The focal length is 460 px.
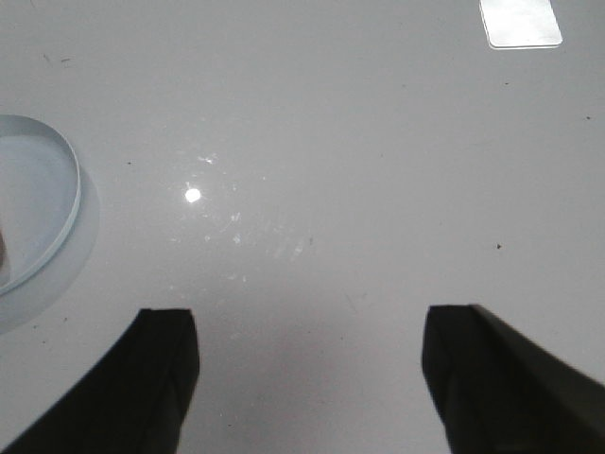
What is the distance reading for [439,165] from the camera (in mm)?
409

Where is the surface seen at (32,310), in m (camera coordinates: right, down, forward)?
(-0.208, 0.074, 0.366)

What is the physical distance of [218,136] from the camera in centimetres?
43.4

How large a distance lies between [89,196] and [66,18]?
0.238m

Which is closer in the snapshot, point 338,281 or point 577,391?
point 577,391

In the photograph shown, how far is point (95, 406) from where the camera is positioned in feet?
0.258

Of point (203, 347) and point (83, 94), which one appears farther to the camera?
point (83, 94)

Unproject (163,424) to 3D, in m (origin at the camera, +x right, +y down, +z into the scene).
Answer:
(-0.025, 0.038, 0.085)

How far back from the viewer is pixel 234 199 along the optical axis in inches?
15.85

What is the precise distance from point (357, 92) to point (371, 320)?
0.728 ft

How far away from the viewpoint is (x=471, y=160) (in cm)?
41.0

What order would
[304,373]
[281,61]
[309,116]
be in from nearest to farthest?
[304,373] → [309,116] → [281,61]

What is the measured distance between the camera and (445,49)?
1.542 ft

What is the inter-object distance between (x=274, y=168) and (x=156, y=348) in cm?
32.8

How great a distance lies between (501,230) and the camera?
378 mm

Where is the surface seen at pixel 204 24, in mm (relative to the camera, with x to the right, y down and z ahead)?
(-102, -206, 503)

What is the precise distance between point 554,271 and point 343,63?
0.270m

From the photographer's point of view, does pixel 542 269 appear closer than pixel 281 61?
Yes

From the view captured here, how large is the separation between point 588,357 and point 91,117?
1.525 ft

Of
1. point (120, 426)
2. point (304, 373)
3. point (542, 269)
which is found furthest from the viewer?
point (542, 269)

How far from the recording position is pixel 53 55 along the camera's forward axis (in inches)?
19.39

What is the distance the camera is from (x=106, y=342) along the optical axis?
35.2 cm

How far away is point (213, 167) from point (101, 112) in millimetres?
133
